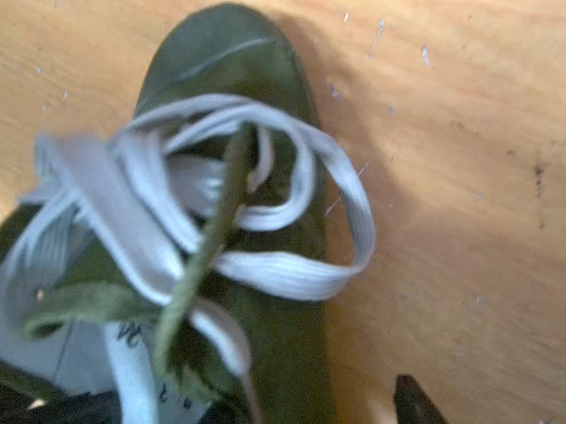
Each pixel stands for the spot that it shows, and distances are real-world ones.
Between pixel column 444, row 233 and pixel column 390, row 14, the distance is 11.7 cm.
Pixel column 351, row 330 has a depth from the camera of 13.7 cm.
The picture puts pixel column 444, row 233 at a depth of 13.5 cm.
Between pixel column 105, row 57 and pixel column 390, row 14, the one more in the foreground is pixel column 390, row 14.
